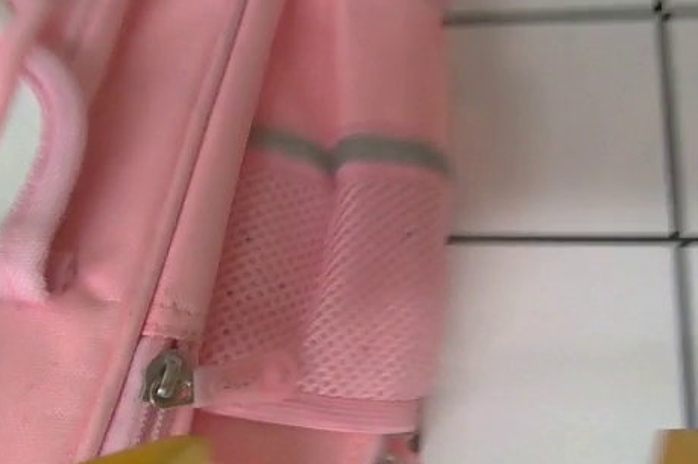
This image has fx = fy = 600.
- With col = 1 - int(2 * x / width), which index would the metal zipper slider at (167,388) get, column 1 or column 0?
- Column 1
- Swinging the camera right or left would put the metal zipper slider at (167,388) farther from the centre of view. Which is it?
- Right
